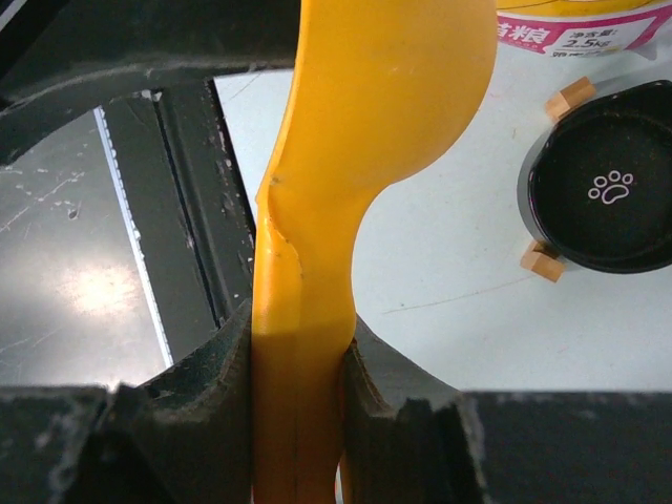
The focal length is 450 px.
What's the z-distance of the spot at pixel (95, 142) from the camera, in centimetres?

about 45.2 centimetres

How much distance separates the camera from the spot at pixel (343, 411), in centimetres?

about 9.4 centimetres

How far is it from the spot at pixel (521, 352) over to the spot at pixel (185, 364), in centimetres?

about 37.2 centimetres

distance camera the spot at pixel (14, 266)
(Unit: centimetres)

about 48.0 centimetres

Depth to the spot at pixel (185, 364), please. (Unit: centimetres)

about 8.9 centimetres

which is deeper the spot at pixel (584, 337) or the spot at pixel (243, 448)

the spot at pixel (584, 337)

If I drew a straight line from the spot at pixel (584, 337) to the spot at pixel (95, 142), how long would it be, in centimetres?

about 49.9 centimetres

